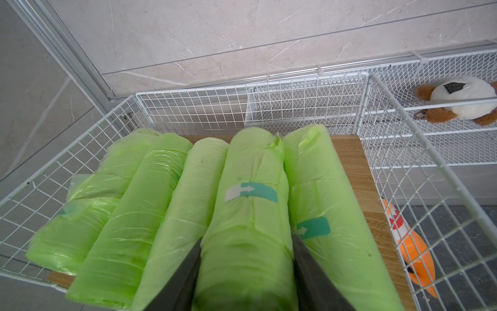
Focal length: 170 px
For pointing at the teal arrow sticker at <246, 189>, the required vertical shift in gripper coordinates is up.
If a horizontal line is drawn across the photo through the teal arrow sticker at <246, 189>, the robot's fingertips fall below it.
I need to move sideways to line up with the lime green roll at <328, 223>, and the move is 5 cm right.
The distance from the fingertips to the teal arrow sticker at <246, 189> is 3 cm.
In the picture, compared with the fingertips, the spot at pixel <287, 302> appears lower.
